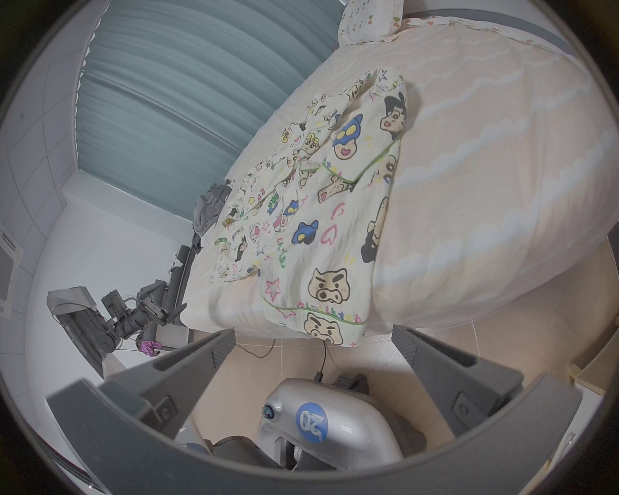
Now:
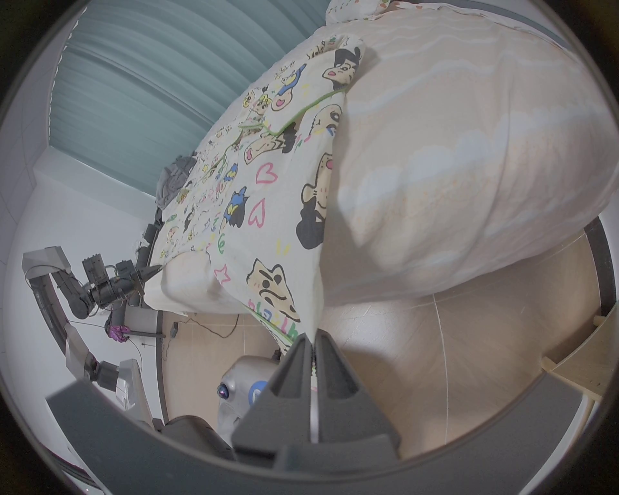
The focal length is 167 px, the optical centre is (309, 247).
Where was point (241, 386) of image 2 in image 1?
[288, 407]
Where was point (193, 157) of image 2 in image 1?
[228, 185]
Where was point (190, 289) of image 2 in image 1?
[247, 321]
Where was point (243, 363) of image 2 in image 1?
[287, 385]
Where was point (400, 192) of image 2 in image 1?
[461, 259]
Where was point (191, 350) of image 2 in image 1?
[223, 368]
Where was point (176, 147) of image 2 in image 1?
[207, 174]
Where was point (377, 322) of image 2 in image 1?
hidden
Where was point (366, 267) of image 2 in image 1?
[428, 309]
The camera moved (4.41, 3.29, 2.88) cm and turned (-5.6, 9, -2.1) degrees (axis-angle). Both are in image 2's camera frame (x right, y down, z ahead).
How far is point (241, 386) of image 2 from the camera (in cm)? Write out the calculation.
In image 1: (288, 407)
Lens distortion: too large to triangulate
Depth by eye ≈ 31.3 cm
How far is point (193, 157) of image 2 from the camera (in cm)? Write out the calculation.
In image 1: (228, 185)
Lens distortion: too large to triangulate
Depth by eye ≈ 75.5 cm
